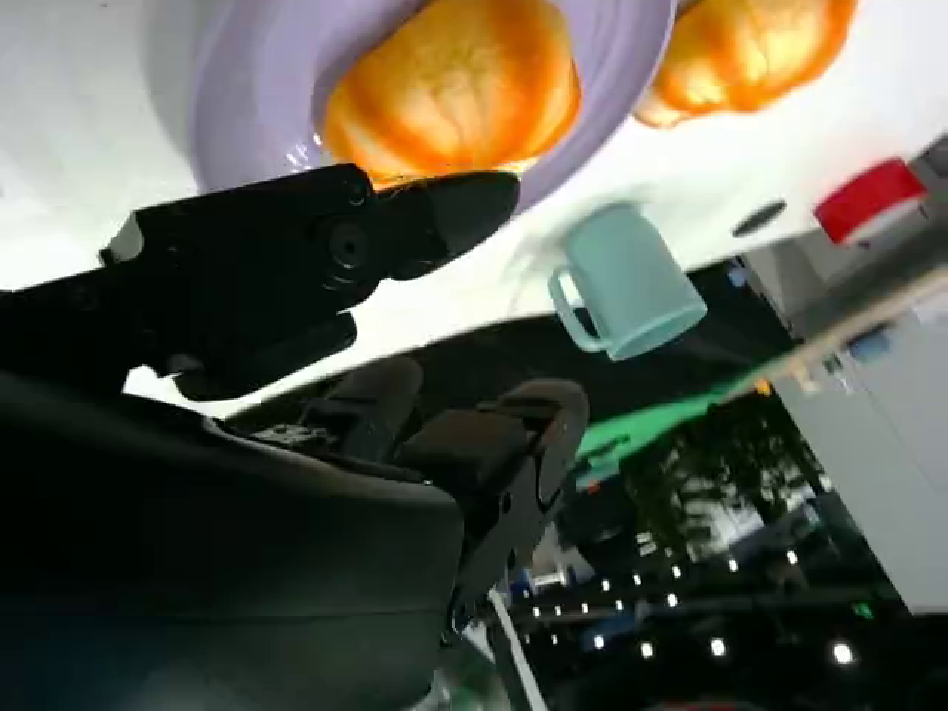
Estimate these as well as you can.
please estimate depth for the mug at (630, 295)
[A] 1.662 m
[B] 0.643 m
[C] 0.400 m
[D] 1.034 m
C
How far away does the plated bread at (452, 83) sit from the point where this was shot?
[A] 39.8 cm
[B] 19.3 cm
B
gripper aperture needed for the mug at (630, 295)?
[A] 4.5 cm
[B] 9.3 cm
B
